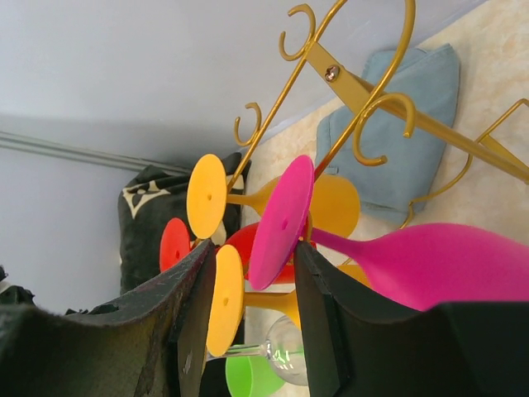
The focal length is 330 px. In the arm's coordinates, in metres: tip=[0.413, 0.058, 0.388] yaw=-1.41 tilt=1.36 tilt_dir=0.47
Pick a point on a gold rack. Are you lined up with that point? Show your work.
Gold rack: pixel (362, 97)
Going straight down, the gripper lands at: (284, 249)
Offset right in the image: about 0.040 m
Offset up in the image: about 0.073 m
Image right, in the arm's axes = (cos(yaw), sin(yaw)) = (cos(-1.41), sin(-1.41)) = (0.160, -0.987)
Image up, in the arm's axes = (-sin(yaw), cos(yaw)) = (0.987, 0.160)
Move = offset right * image right + offset up * image up = 0.040 * (0.160, -0.987) + 0.073 * (0.987, 0.160) = (0.078, -0.028) m
New position = tip + move = (0.413, 0.058) + (0.078, -0.028) = (0.491, 0.030) m
Length of the move = sqrt(0.078^2 + (-0.028)^2) = 0.083 m
Lined up (within 0.02 m)? 0.083 >= 0.02, so no
